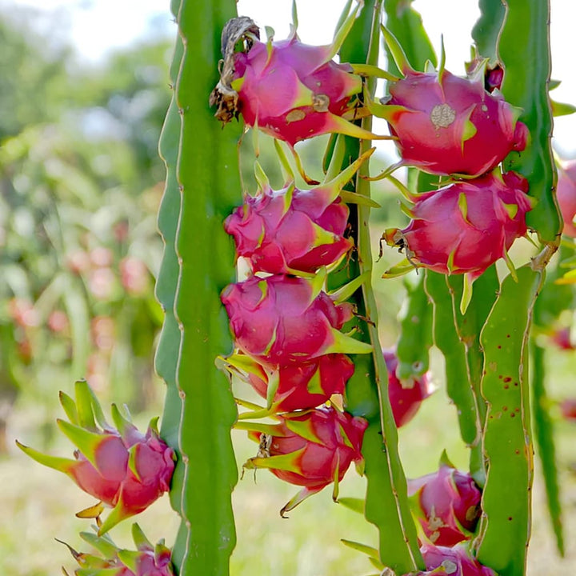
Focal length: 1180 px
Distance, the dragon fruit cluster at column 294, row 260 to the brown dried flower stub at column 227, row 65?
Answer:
around 15.3 cm
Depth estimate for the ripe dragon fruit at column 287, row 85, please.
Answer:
around 85.7 cm
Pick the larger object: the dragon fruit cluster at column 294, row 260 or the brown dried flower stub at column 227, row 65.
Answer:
the dragon fruit cluster
